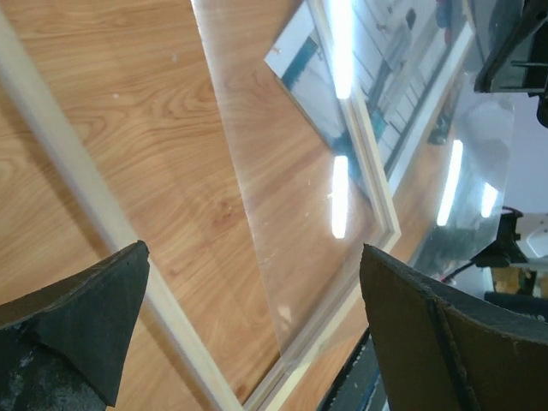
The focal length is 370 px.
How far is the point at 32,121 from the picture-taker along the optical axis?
214mm

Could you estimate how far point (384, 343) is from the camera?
12.2cm

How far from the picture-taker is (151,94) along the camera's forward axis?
280 mm

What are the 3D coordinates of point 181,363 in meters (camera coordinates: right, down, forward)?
(-0.076, 0.130, 0.298)

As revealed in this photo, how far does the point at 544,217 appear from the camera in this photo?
2.014 feet

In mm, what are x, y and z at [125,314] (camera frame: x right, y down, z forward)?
(-49, 36, 119)

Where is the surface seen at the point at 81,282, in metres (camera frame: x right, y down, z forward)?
(-0.052, 0.021, 0.097)

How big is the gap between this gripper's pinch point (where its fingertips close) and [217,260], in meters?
0.185

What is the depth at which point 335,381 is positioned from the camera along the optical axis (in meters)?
0.473

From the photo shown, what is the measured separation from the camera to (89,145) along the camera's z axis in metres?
0.244

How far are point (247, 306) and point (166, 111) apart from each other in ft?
0.632

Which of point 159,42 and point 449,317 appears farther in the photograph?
point 159,42

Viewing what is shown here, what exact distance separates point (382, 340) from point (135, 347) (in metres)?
0.209

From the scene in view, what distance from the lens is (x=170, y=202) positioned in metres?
0.292

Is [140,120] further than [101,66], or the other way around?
[140,120]

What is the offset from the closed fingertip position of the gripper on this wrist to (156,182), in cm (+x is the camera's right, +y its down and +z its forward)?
(-8.2, -3.6, 13.4)

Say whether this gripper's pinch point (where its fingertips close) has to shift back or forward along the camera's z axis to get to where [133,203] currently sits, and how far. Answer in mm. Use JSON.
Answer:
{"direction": "forward", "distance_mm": 118}

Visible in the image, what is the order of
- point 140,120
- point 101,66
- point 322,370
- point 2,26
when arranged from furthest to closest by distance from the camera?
1. point 322,370
2. point 140,120
3. point 101,66
4. point 2,26

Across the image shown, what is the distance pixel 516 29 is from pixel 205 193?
1.003 ft

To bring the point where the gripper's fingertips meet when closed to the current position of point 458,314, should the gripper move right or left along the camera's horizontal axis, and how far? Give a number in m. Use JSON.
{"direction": "right", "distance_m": 0.049}

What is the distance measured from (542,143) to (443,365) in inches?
38.06

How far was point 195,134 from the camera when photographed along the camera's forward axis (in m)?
0.311

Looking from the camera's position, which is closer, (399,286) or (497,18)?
(399,286)

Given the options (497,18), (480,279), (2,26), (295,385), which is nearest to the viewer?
(2,26)

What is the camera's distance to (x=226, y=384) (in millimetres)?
306

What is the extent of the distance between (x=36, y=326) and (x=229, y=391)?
27.4cm

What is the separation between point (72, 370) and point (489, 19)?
393mm
